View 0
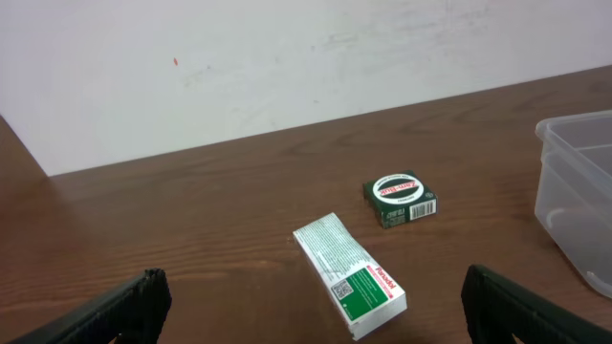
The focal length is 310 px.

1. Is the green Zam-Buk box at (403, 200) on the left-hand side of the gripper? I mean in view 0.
no
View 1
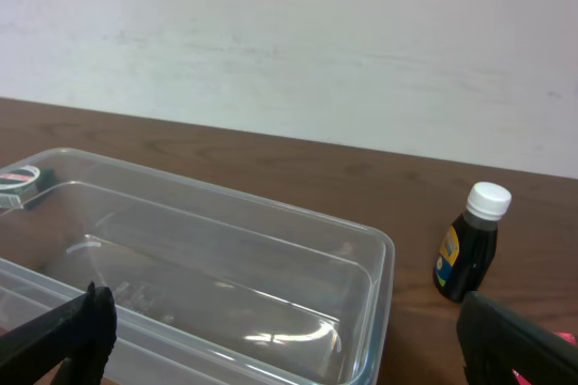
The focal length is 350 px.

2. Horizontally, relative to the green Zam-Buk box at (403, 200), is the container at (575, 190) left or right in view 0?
right
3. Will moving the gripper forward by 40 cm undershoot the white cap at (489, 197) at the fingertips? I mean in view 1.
no
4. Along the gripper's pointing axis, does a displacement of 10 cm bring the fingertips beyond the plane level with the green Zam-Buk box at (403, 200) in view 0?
no
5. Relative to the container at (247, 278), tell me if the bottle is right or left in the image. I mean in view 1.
right
